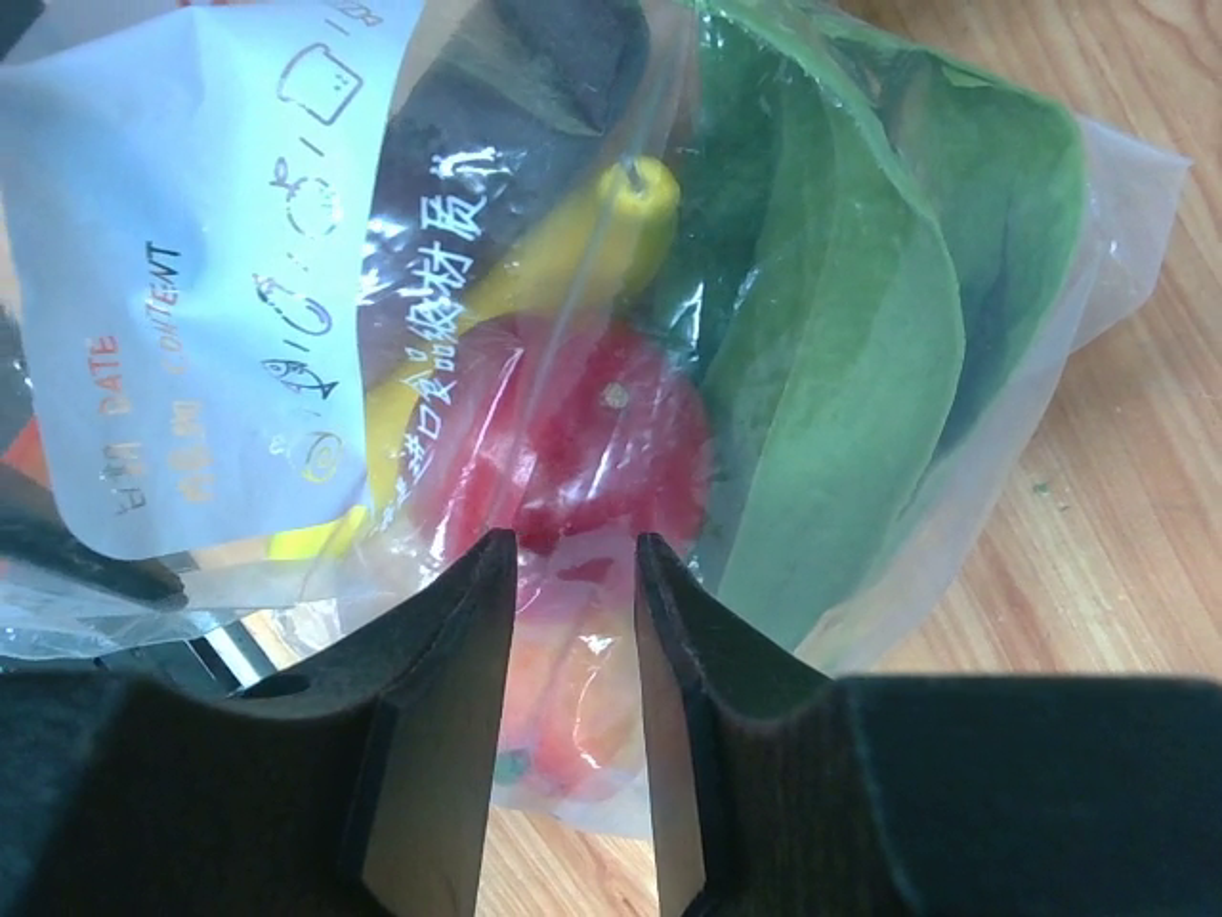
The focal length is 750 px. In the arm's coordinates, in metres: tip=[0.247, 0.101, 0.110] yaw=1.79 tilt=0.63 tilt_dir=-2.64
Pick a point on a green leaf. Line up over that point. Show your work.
Green leaf: pixel (833, 373)
Spot straight below the gripper: (576, 546)
Gap right in the image ~ 0.050 m
Gap up in the image ~ 0.034 m
Image right, in the arm's axes = (cos(yaw), sin(yaw)) = (cos(1.79), sin(1.79)) = (-0.217, 0.976)
Image up, in the arm's axes = (-sin(yaw), cos(yaw)) = (-0.976, -0.217)
Move = gap right * image right + gap up * image up = 0.050 * (-0.217, 0.976) + 0.034 * (-0.976, -0.217) = (-0.044, 0.041) m
New position = tip + move = (0.247, 0.101) + (-0.044, 0.041) = (0.203, 0.142) m
Distance to move = sqrt((-0.044)**2 + 0.041**2) = 0.060 m
Lined up to begin with (within 0.02 m)? 0.060 >= 0.02, so no
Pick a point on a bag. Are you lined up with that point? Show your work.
Bag: pixel (728, 277)
Spot straight below the gripper: (576, 546)
Gap right in the image ~ 0.027 m
Gap up in the image ~ 0.053 m
Image right, in the arm's axes = (cos(yaw), sin(yaw)) = (cos(1.79), sin(1.79)) = (-0.217, 0.976)
Image up, in the arm's axes = (-sin(yaw), cos(yaw)) = (-0.976, -0.217)
Move = gap right * image right + gap up * image up = 0.027 * (-0.217, 0.976) + 0.053 * (-0.976, -0.217) = (-0.058, 0.015) m
New position = tip + move = (0.247, 0.101) + (-0.058, 0.015) = (0.189, 0.116) m
Distance to move = sqrt((-0.058)**2 + 0.015**2) = 0.060 m
Lined up (within 0.02 m)? 0.060 >= 0.02, so no
